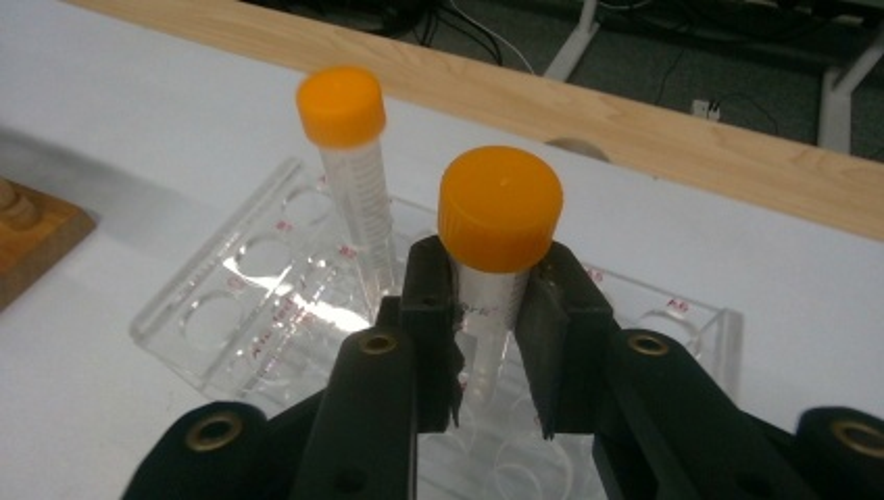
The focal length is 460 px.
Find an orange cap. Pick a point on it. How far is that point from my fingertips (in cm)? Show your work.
Where the fingertips would meet: at (477, 275), depth: about 11.2 cm
Orange cap: at (501, 188), depth: about 7.5 cm
Ahead = object depth - fingertip depth = 7.5 - 11.2 = -3.7 cm
Right of the fingertips: about 0.1 cm
Down from the fingertips: about -1.7 cm
Distance = sqrt(ahead^2 + right^2 + down^2) = sqrt((-3.7)^2 + 0.1^2 + (-1.7)^2) = 4.1 cm
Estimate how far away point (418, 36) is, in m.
1.537
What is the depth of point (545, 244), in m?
0.079
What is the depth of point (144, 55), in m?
0.339
